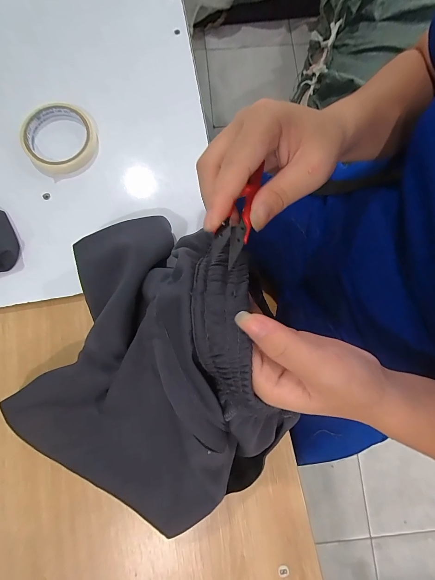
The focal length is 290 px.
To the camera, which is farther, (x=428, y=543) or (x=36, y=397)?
(x=428, y=543)

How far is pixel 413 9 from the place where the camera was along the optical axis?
806mm

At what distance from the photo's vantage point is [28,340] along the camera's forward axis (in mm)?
343

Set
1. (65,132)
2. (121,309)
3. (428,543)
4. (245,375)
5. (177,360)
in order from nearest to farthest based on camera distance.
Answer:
(245,375), (177,360), (121,309), (65,132), (428,543)

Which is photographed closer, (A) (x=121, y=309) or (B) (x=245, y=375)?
(B) (x=245, y=375)

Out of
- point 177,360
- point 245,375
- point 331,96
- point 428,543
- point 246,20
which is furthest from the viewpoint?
point 246,20

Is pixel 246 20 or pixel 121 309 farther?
pixel 246 20

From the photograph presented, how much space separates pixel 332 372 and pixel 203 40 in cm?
169.2

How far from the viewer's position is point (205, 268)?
0.193m

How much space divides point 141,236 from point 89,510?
30.2 cm

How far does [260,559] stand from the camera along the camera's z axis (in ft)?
1.009

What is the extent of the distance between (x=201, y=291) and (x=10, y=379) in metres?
0.295

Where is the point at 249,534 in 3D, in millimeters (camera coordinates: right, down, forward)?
(35, 267, 312)

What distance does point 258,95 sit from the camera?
131.2 cm

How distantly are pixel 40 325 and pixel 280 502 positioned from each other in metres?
0.344

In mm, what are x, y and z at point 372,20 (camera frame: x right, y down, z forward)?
(444, -774, 820)

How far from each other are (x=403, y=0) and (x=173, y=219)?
40.53 inches

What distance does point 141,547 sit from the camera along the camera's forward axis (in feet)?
1.002

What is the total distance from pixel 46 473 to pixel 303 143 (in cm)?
41.2

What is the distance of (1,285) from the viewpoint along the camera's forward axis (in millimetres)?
341

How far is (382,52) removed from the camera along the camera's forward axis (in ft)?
2.726

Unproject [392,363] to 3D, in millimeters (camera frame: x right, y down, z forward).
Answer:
(167, 70, 273)

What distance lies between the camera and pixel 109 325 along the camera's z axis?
281 millimetres
